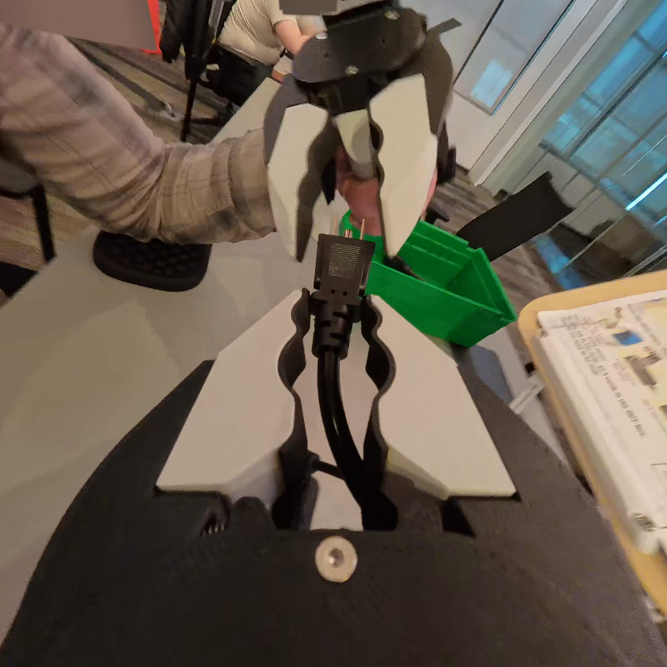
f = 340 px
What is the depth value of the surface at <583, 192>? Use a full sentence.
The range from the camera to the surface at <583, 192> is 4618 millimetres.
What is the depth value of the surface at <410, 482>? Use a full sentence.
The range from the camera to the surface at <410, 482> is 67 millimetres.
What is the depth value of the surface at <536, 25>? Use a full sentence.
The range from the camera to the surface at <536, 25> is 3913 millimetres.
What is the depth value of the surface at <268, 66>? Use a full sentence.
The range from the camera to the surface at <268, 66> is 1965 millimetres.
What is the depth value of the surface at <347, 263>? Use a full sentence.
The range from the camera to the surface at <347, 263> is 139 millimetres.
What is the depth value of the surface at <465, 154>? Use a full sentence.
The range from the camera to the surface at <465, 154> is 4890 millimetres.
